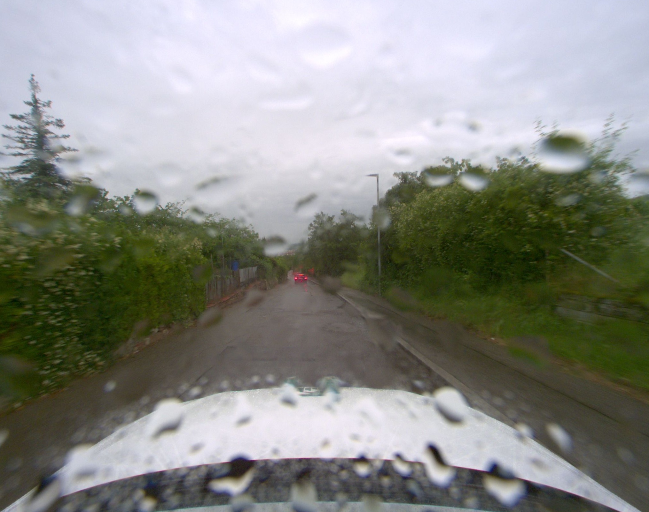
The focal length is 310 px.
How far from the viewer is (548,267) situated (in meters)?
6.10

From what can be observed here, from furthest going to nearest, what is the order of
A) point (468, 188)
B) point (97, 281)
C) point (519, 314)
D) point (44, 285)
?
point (468, 188)
point (519, 314)
point (97, 281)
point (44, 285)

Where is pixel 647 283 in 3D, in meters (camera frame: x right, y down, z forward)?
(4.29, 0.38, 4.38)

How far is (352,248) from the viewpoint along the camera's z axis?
114 ft

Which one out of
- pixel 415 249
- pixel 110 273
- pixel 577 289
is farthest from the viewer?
pixel 415 249

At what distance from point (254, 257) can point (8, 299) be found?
22678 mm

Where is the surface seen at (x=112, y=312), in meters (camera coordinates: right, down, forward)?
(-3.68, 0.97, 5.10)

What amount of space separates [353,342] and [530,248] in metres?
3.84

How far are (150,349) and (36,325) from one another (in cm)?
269

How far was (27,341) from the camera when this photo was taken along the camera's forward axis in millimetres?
3616

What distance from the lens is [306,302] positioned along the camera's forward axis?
50.6 ft

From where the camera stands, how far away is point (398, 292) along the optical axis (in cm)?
1302

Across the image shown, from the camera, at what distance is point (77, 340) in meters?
4.34

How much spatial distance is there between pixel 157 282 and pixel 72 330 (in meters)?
2.76

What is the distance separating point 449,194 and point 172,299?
7.89 meters

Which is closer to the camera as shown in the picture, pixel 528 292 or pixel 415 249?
pixel 528 292

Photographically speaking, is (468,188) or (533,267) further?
(468,188)

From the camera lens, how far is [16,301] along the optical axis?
3513 millimetres

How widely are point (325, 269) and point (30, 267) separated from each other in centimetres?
4170

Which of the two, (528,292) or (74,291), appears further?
(528,292)

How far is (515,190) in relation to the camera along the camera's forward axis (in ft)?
20.6

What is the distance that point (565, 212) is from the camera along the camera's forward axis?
626 centimetres

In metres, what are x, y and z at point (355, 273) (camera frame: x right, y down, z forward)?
(2.58, 1.52, 27.09)
